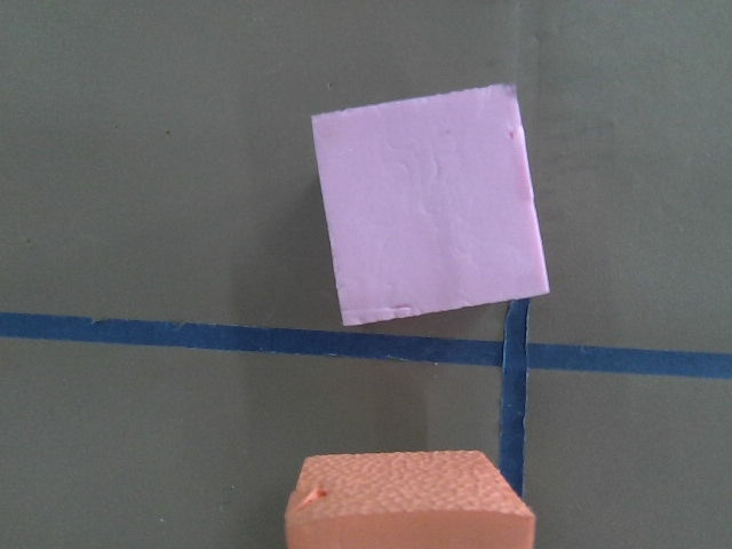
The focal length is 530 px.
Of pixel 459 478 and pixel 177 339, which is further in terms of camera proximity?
pixel 177 339

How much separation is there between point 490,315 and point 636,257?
0.063 m

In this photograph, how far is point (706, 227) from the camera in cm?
21.1

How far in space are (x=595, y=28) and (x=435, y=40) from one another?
66mm

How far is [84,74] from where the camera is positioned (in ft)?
0.713

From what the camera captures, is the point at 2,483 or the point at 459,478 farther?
the point at 2,483

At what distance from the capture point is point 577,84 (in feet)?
0.705

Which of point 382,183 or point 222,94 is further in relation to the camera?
point 222,94

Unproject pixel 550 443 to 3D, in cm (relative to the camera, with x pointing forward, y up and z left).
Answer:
(20.7, -6.5, -7.2)

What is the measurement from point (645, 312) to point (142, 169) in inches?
8.23

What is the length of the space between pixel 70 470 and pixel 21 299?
71 mm

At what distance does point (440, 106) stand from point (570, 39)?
9.9 cm

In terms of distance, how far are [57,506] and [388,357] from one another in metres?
0.143

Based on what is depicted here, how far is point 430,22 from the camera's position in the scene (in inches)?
8.54

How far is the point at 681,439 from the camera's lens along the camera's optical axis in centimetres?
20.6

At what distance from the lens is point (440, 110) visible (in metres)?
0.155

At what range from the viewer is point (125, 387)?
21.0cm

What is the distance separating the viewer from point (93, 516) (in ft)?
0.681

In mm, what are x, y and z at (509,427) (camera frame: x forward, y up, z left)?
(207, -59, -56)

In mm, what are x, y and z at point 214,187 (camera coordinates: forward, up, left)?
(214, 36, 61)

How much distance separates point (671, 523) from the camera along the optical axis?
20.5 centimetres
